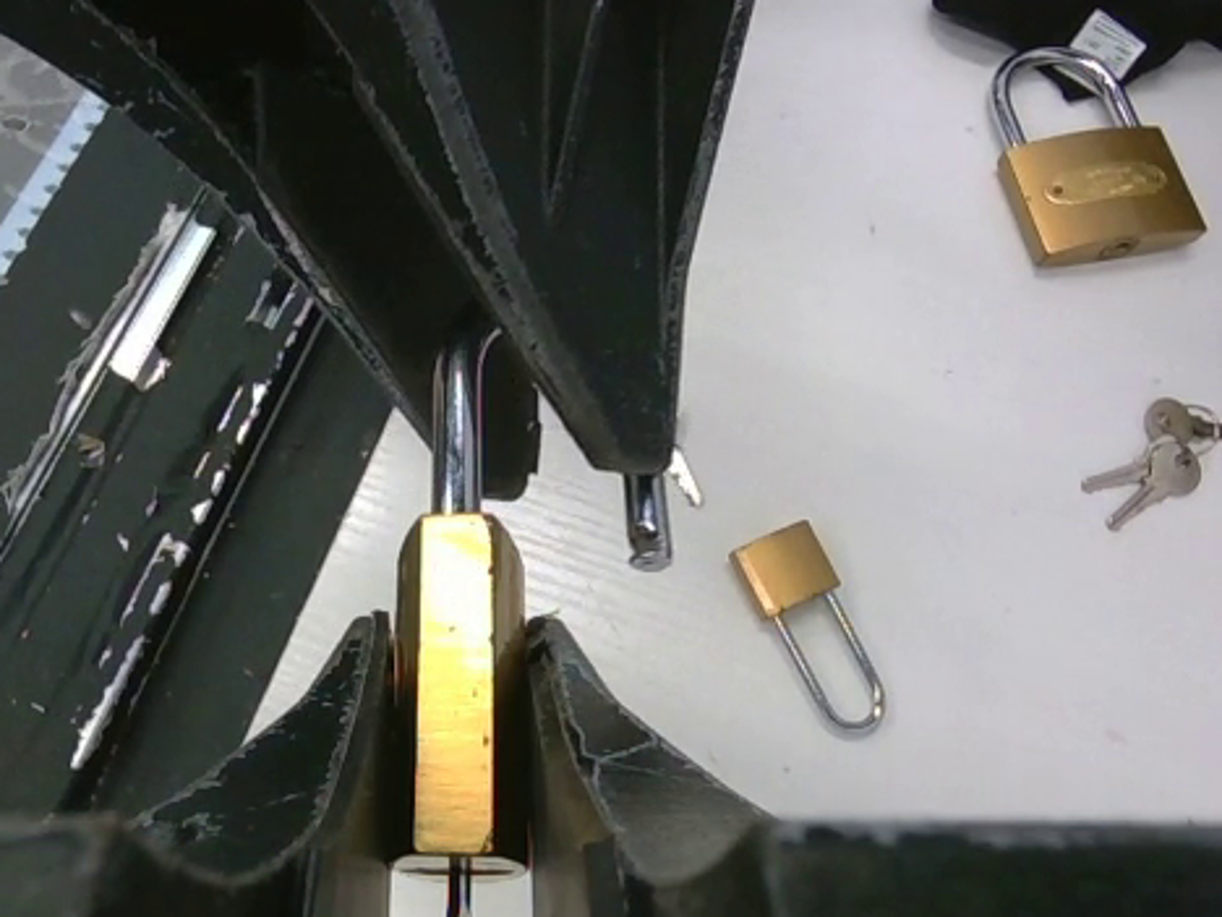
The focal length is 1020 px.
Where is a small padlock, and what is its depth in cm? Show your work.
Pixel: (1095, 192)
Endpoints: (1006, 186), (1152, 128)
Size in the image = sqrt((1152 - 1006)^2 + (186 - 128)^2) = 157 px
Physical size: about 6.5 cm
Depth = focal length * physical size / size in the image = 1020 * 6.5 / 157 = 42.2 cm
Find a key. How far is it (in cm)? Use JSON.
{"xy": [1171, 476], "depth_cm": 37.1}
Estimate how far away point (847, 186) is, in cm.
41.1
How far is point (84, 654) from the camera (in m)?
0.343
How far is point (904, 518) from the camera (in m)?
0.367
